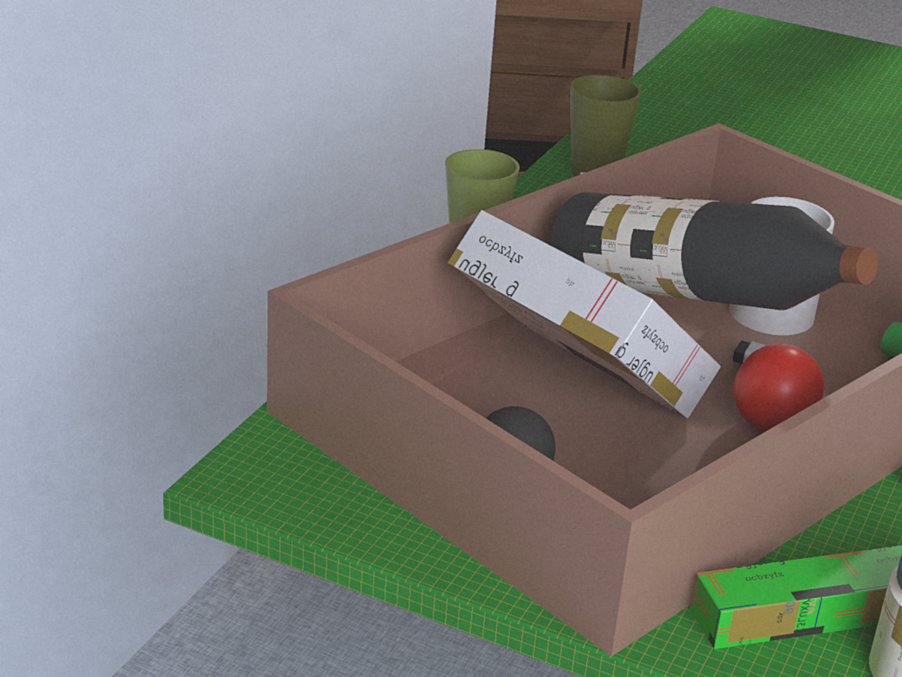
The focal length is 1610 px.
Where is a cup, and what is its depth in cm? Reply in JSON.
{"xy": [600, 120], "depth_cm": 178.7}
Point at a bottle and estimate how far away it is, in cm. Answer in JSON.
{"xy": [709, 248], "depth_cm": 135.7}
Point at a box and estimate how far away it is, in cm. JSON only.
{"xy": [585, 313], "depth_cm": 132.4}
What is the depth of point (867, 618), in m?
1.194
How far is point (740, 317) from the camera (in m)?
1.573
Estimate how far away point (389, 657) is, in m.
2.093
